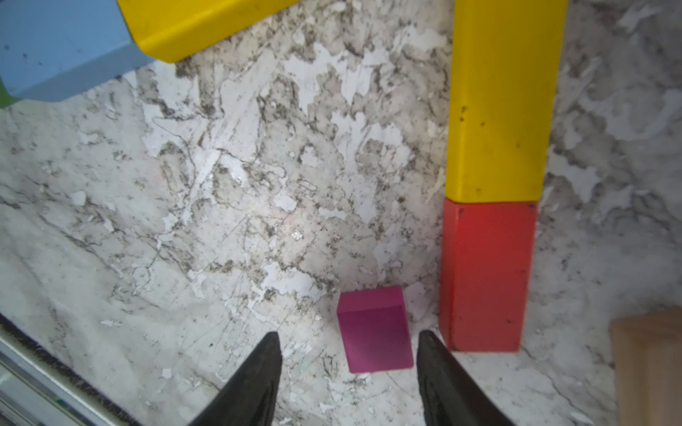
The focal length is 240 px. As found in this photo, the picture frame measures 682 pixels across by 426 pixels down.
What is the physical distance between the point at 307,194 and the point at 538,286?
0.11 m

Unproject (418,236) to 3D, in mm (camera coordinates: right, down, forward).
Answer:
(34, 11, 108)

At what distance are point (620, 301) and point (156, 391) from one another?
0.816 feet

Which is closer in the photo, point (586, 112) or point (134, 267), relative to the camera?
point (586, 112)

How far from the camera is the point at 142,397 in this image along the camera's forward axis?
147 mm

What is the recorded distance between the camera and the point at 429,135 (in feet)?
0.32

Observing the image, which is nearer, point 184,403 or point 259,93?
point 259,93

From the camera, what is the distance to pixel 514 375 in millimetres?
118

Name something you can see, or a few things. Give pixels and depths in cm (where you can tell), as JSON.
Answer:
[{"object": "red block", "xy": [487, 272], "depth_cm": 9.3}, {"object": "tan block", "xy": [649, 369]}, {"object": "yellow bar", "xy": [502, 99], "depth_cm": 7.9}, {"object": "magenta cube", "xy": [374, 331], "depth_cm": 10.4}]

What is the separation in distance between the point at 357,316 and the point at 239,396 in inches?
2.04

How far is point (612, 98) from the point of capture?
0.09 m

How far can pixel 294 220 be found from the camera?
112 mm

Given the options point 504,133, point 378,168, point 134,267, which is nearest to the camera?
point 504,133

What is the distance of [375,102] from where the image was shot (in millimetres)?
97

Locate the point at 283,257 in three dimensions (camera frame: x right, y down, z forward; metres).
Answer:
(-0.029, 0.021, 0.116)

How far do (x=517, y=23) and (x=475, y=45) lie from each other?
0.52 inches

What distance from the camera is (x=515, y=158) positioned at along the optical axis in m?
0.08

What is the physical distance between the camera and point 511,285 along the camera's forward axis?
3.67 inches
